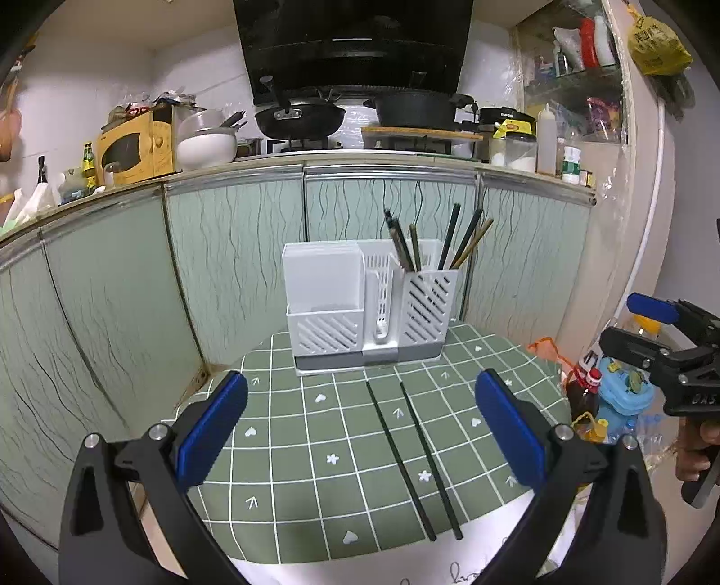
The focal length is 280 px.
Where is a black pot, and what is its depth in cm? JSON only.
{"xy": [406, 108], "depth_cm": 74.2}
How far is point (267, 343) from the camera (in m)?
0.478
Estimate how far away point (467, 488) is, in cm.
24.1
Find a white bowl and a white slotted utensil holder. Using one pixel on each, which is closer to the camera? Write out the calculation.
White bowl: at (203, 151), depth ≈ 59.1 cm
White slotted utensil holder: at (398, 319), depth ≈ 39.6 cm
Comparison: 39.6 < 59.1
Closer to the camera: white slotted utensil holder
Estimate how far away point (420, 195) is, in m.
0.655
